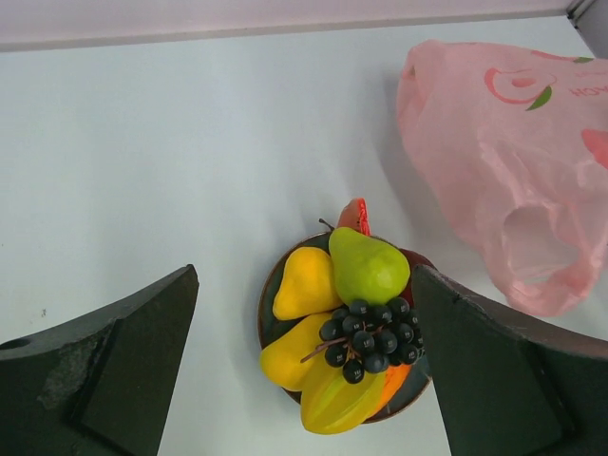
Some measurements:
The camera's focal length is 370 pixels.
will need to grip the pear @ (370, 269), how wide is it
I need it in m. 0.07
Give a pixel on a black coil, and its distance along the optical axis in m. black coil not found
